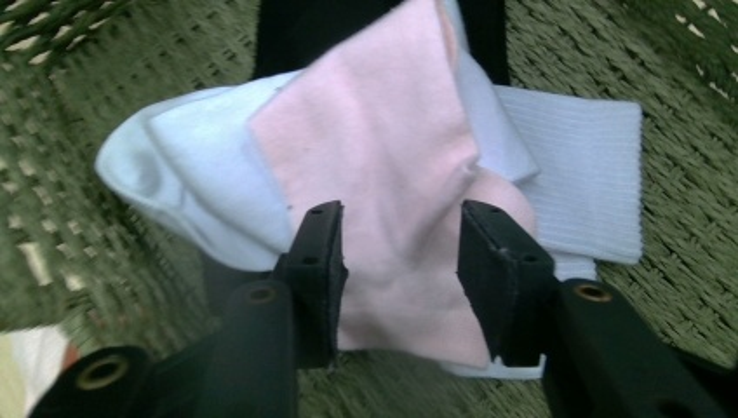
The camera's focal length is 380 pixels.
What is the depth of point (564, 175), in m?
0.157
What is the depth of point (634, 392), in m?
0.047
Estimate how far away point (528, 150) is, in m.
0.147
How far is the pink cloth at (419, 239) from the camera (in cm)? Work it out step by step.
Physical size: about 12.5 cm
Edge pixels: (341, 46), (470, 364)
Size in pixels = sqrt((470 - 341)^2 + (364 - 46)^2) = 343 px
Depth = focal length * physical size / size in pixels = 380 * 12.5 / 343 = 13.8 cm
